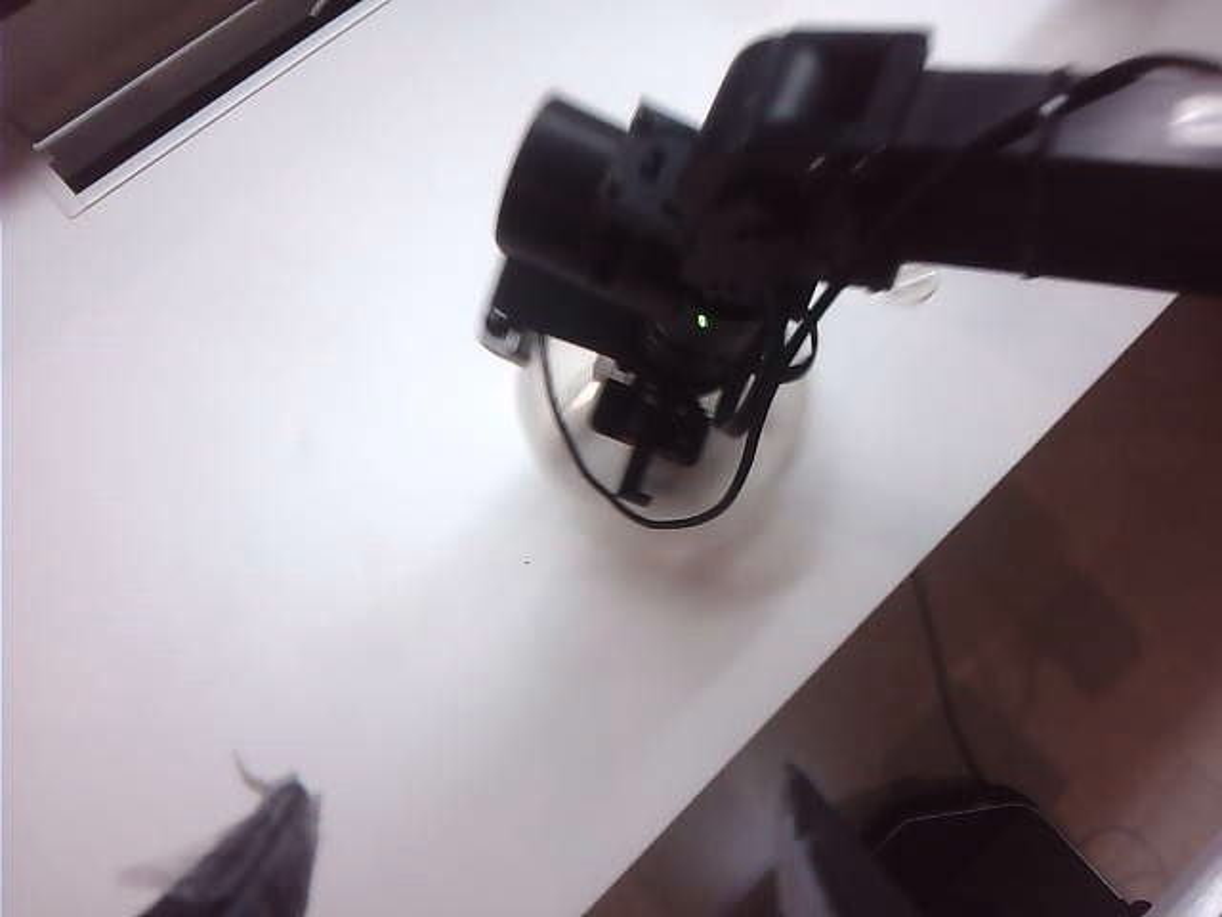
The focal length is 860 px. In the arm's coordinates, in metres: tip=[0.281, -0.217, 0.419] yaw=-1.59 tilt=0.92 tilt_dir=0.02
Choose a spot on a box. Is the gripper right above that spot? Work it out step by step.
Box: at (783, 449)
Spot straight below the gripper: (634, 835)
Offset right in the image ≈ 0.086 m
Offset up in the image ≈ 0.215 m
Image right, in the arm's axes = (cos(yaw), sin(yaw)) = (cos(-1.59), sin(-1.59)) = (-0.019, -1.000)
Image up, in the arm's axes = (-sin(yaw), cos(yaw)) = (1.000, -0.019)
Move = offset right × image right + offset up × image up = 0.086 × (-0.019, -1.000) + 0.215 × (1.000, -0.019) = (0.213, -0.090) m
New position = tip + move = (0.281, -0.217) + (0.213, -0.090) = (0.494, -0.307) m
Distance to move = √(0.213² + (-0.090)²) = 0.231 m
Lined up (within 0.02 m)? 0.231 ≥ 0.02, so no
